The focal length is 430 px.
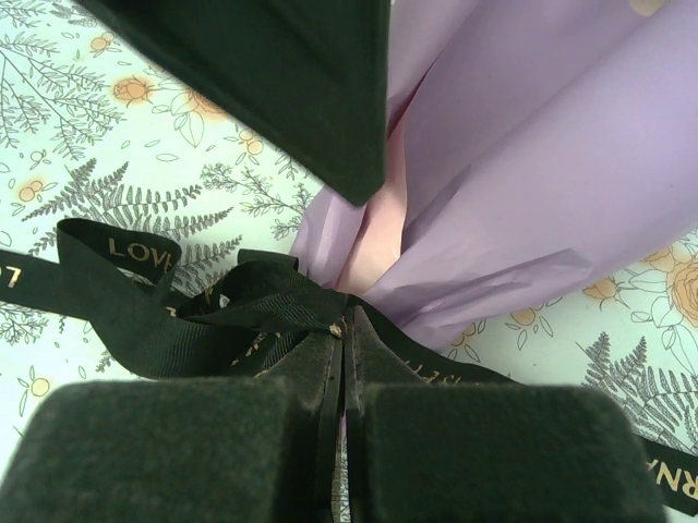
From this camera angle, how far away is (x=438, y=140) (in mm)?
237

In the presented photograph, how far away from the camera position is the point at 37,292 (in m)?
0.211

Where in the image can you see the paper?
(545,185)

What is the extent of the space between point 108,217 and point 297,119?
178 mm

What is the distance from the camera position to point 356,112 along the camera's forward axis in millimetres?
102

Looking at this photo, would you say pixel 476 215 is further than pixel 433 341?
No

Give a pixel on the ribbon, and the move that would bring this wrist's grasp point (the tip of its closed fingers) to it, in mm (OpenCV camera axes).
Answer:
(131, 294), offset (-85, -5, 18)

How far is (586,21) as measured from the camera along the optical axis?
0.860 feet

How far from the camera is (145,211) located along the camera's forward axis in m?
0.229

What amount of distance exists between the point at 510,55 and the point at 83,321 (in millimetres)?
277

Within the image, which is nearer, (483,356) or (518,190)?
(518,190)

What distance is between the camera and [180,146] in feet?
0.800

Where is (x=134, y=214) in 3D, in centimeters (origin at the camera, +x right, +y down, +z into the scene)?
(-11.6, -2.5, 22.9)

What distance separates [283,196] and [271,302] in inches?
3.97

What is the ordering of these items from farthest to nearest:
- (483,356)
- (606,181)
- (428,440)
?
(483,356) → (606,181) → (428,440)

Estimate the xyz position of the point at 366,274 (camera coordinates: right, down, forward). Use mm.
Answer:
(6, 6, 168)

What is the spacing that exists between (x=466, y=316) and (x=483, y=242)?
1.21 inches

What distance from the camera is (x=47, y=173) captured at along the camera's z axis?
23.6 cm

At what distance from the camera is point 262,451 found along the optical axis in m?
0.032
